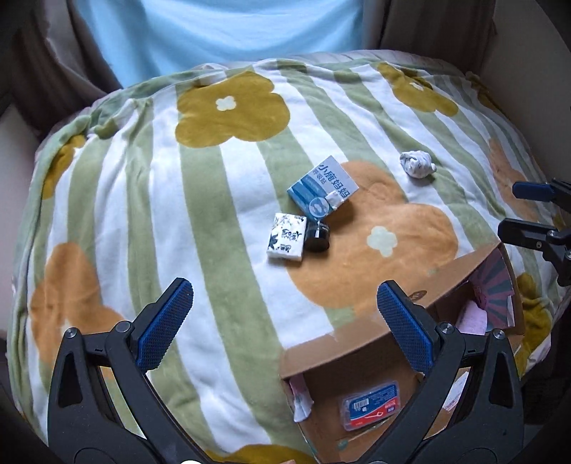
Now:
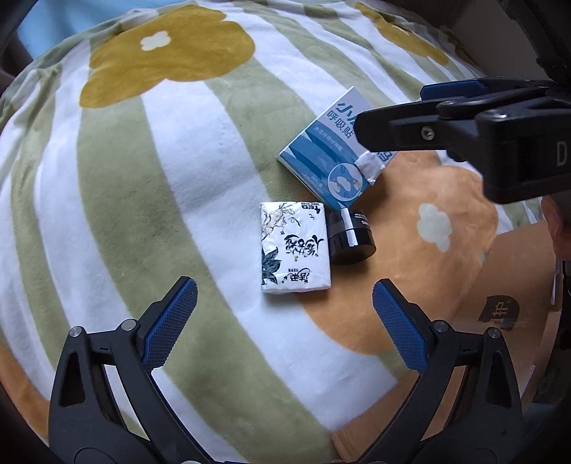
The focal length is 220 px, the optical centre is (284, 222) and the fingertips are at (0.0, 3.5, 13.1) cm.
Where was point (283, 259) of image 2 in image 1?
[279, 239]
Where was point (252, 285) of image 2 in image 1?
[263, 252]
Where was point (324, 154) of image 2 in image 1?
[308, 192]
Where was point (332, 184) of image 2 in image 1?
[311, 207]
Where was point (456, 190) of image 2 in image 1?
[412, 220]
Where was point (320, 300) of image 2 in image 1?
[296, 266]
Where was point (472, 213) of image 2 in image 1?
[425, 237]
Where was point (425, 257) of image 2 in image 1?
[368, 257]
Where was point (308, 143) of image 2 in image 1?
[301, 185]
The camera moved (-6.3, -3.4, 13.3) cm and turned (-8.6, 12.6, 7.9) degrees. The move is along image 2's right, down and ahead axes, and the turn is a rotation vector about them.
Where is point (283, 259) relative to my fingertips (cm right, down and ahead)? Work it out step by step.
Match in image 1: (279, 239)
Lens distortion: small
Without the rotation = (279, 239) rotated by (8.6, -12.6, -7.9) degrees = (230, 210)
Shift in x = 230 − 283 = -53 px
Pixels from centre = 230 − 284 = -54 px
Depth = (focal length × move right − pixels from centre × move ahead) ÷ shift = (220 × (-6.3) − (-54) × 13.3) ÷ (-53) = (-1386 − (-718.2)) ÷ (-53) = -667.8 ÷ (-53) = 12.6 cm
Right of the camera = (x − centre x) × depth ÷ focal length = (283 − 284) × 12.6 ÷ 220 = -0.1 cm
Down from the camera = (y − centre y) × depth ÷ focal length = (259 − 222) × 12.6 ÷ 220 = 2.1 cm
From the fingertips = (right, down, depth) − fingertips = (-0.1, 2.1, 12.6) − (0.0, 3.5, 13.1) = (-0.1, -1.4, -0.5) cm
Between the fingers? maybe
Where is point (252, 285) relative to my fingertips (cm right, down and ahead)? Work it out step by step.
Match in image 1: (263, 252)
Lens distortion: small
Without the rotation = (263, 252) rotated by (8.6, -12.6, -7.9) degrees = (215, 225)
Shift in y = 225 − 285 = -60 px
Pixels from centre = 225 − 222 = 3 px
Depth = (focal length × move down − pixels from centre × move ahead) ÷ shift = (220 × (-3.4) − 3 × 13.3) ÷ (-60) = (-748 − 39.9) ÷ (-60) = -787.9 ÷ (-60) = 13.1 cm
Right of the camera ≈ -2.0 cm
Down from the camera ≈ 3.9 cm
From the fingertips = (right, down, depth) − fingertips = (-2.0, 3.9, 13.1) − (0.0, 3.5, 13.1) = (-2.0, 0.4, 0.0) cm
Between the fingers? yes
